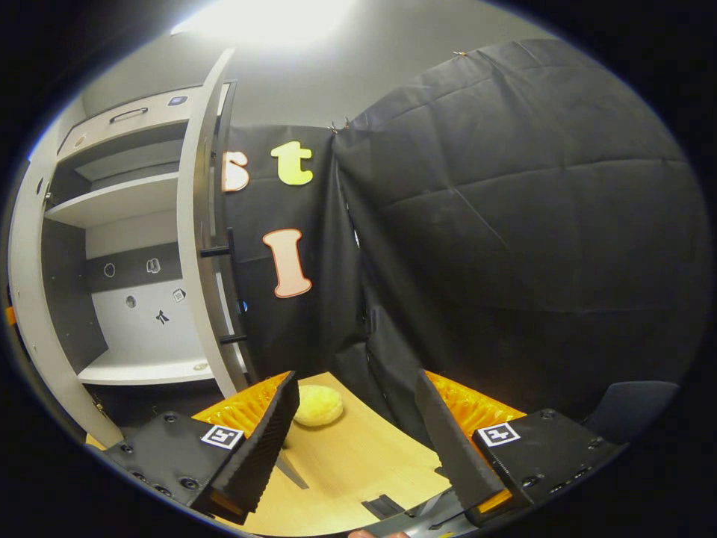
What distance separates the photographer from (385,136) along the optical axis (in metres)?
0.762

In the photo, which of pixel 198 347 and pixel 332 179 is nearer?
pixel 198 347

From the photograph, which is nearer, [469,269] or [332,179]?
[469,269]

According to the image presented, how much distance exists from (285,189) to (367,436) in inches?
42.09

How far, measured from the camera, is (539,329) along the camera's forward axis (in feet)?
1.471

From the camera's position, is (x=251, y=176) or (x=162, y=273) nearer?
(x=162, y=273)

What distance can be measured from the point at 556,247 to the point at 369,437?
2.360ft

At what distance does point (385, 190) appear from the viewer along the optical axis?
2.619 feet

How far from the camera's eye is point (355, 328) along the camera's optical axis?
102.1 centimetres

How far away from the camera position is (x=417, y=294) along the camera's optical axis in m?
0.800

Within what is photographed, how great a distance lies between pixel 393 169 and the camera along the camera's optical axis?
75.1 cm

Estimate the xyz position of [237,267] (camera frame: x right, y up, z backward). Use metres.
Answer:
(-0.461, 0.007, -0.837)

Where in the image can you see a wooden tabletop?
[355,478]

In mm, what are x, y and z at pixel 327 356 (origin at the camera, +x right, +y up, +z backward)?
(-141, -453, -1020)

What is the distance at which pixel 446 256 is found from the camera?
2.139 feet

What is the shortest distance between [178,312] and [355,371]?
808mm

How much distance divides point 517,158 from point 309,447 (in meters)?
0.981

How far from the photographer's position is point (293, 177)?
0.970 metres
